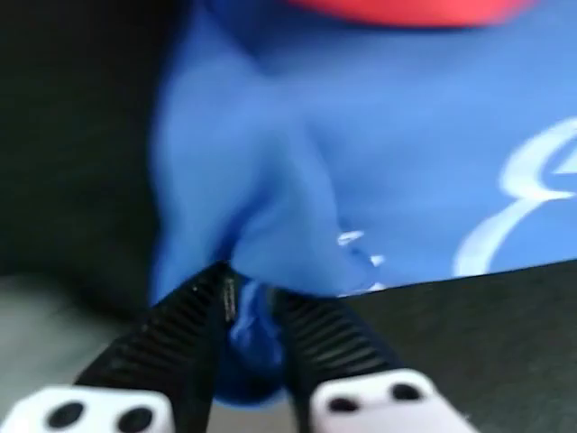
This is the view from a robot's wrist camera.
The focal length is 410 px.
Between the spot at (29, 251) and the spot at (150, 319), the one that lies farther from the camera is the spot at (29, 251).
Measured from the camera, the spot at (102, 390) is 77 mm away.
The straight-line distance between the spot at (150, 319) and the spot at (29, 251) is 68 mm.
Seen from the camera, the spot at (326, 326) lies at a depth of 98 mm.
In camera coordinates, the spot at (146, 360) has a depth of 87 mm.
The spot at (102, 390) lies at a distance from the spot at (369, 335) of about 57 mm.
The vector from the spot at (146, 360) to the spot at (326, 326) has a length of 41 mm.
